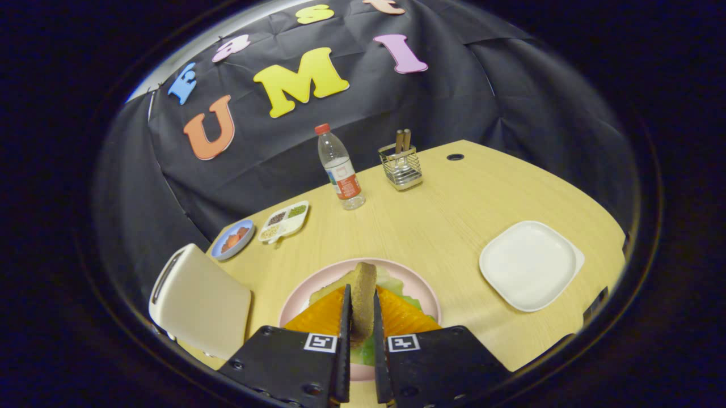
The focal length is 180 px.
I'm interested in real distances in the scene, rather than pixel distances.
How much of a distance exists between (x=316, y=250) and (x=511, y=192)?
16.95 inches

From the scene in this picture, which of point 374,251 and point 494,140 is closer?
point 374,251

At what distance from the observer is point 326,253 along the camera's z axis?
0.34 meters

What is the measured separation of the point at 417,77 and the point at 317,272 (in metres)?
0.88

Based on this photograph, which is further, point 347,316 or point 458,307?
point 458,307

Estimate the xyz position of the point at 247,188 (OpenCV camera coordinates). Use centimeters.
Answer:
(-55.7, -9.8, 70.6)

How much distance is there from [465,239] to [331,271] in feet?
0.70

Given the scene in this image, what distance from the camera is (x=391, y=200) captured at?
1.374ft

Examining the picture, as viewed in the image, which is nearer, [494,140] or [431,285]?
[431,285]

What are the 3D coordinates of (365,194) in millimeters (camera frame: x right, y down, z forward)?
(-7, -41, 488)

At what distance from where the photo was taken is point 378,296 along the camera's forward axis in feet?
0.39

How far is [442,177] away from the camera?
43.4 cm

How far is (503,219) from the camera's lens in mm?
251

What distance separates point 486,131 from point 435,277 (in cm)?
88.1

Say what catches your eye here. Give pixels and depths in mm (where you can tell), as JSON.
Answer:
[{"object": "blue saucer", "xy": [233, 238], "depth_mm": 470}, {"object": "plastic water bottle", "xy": [340, 169]}, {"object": "white square tray", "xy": [530, 264]}, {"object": "wooden table", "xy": [431, 226], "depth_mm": 307}, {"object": "pink plate", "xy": [417, 286], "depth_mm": 195}, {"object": "leafy greens", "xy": [392, 283]}]

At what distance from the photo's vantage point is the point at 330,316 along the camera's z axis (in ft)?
0.30

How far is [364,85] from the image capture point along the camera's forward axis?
22.89 inches

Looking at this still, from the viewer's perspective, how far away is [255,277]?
321 mm
